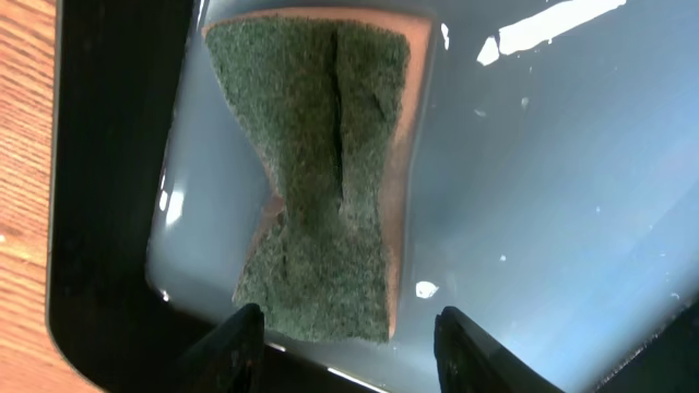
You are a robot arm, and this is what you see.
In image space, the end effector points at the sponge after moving up.
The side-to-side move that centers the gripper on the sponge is 0.7 centimetres left.
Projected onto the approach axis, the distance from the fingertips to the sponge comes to 0.8 centimetres.
